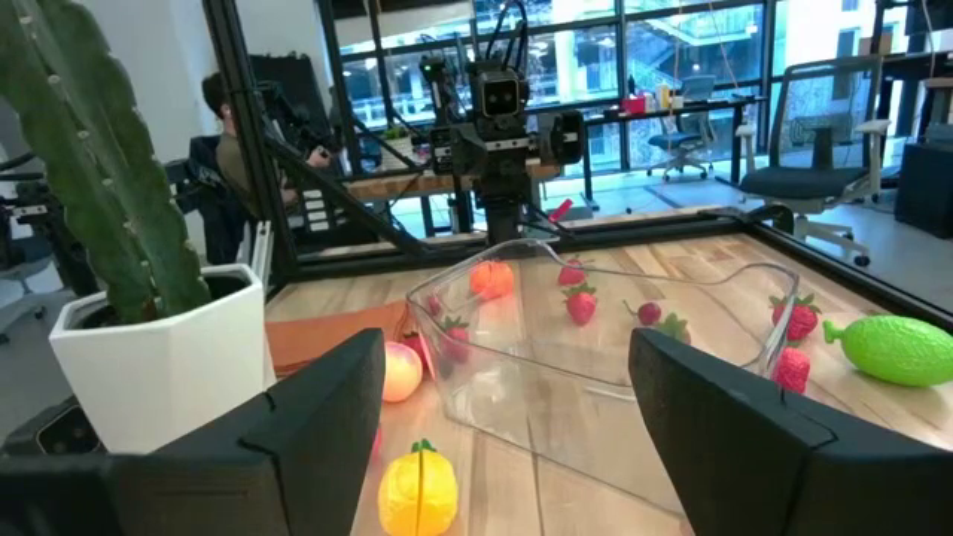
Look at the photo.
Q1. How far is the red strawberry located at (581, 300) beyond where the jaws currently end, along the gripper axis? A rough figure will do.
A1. Something like 0.33 meters.

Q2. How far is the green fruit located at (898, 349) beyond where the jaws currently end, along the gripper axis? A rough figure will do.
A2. Something like 0.22 meters.

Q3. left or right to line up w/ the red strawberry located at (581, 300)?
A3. Right, I think.

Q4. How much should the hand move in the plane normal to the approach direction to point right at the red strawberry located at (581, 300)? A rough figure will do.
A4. Move 0.09 meters right and 0.14 meters down.

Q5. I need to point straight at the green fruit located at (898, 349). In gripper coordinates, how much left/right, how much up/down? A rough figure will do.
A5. It's 0.30 meters right and 0.13 meters down.

